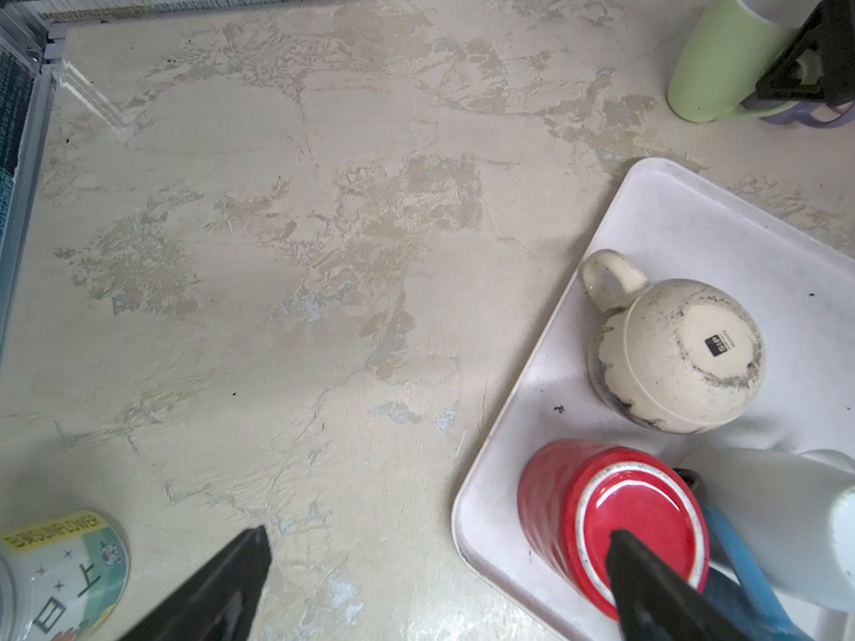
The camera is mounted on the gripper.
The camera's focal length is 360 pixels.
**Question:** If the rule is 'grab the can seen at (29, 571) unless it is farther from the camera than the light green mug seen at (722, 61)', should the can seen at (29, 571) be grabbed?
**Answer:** yes

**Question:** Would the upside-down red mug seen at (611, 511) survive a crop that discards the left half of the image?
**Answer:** yes

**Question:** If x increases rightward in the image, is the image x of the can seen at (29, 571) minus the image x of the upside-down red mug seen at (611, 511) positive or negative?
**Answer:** negative

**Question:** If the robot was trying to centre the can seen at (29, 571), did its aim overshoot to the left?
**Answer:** no

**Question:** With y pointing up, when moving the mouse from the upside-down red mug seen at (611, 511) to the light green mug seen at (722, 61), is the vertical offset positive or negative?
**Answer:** positive

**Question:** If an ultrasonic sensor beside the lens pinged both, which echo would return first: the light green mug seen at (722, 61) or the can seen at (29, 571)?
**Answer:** the can

